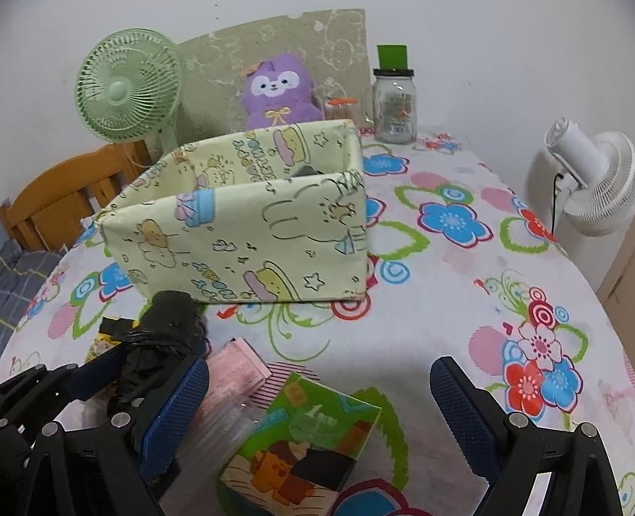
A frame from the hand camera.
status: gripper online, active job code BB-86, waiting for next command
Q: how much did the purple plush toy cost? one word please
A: unknown
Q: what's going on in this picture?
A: a gripper reaches over a table with a floral cloth, where a pale yellow storage box, a purple plush toy, a glass jar and some small packets sit near two fans.
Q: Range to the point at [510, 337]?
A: Roughly 15.8 centimetres
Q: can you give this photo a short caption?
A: gripper over a cluttered floral tabletop
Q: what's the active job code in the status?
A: the active job code is BB-86.
